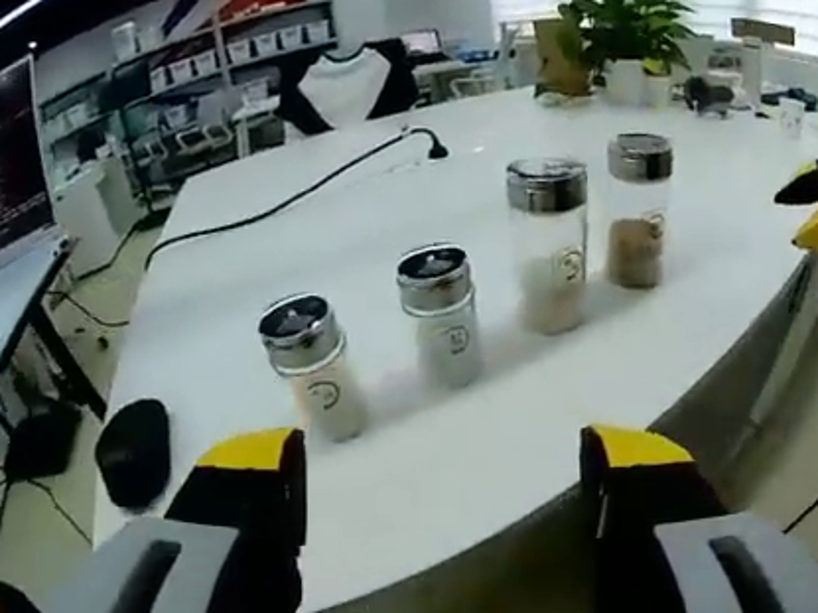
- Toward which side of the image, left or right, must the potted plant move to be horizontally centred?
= left
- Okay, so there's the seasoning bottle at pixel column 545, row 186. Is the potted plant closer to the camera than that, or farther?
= farther
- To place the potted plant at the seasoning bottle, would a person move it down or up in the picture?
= down
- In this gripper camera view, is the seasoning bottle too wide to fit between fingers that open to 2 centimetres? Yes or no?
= yes
